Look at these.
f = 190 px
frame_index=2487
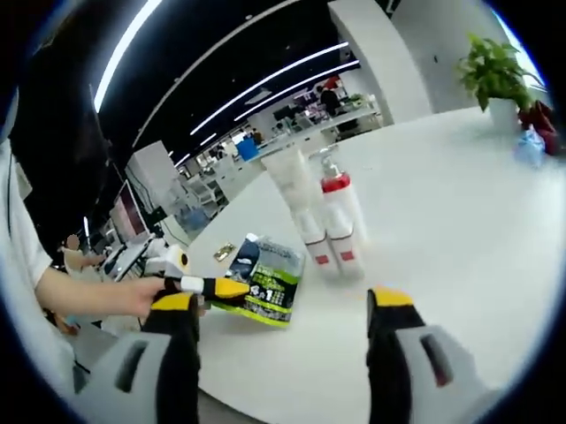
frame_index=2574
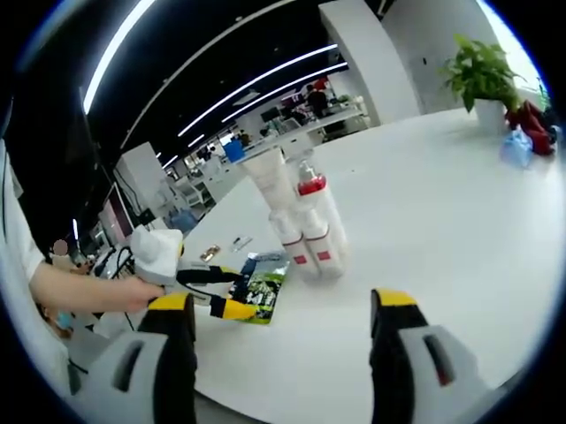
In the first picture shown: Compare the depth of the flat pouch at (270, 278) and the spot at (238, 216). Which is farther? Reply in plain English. My answer is the spot at (238, 216).
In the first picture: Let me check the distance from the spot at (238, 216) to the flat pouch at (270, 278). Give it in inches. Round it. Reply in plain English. roughly 18 inches
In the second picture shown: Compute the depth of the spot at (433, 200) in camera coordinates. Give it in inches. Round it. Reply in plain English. I'd say 10 inches.
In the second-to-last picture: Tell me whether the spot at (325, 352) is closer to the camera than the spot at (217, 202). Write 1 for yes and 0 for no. 1
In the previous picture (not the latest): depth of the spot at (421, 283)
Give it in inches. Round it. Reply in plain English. Depth: 6 inches.
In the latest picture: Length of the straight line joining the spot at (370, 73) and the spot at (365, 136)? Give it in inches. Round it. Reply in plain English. They're about 73 inches apart.
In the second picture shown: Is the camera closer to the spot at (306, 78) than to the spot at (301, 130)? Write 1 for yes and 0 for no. 0
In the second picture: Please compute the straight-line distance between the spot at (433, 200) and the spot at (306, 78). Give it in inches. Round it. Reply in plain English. I get 237 inches.
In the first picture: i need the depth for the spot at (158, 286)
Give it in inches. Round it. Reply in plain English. Estimated at 9 inches.
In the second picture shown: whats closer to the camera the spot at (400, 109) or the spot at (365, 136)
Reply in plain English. Should be the spot at (365, 136).
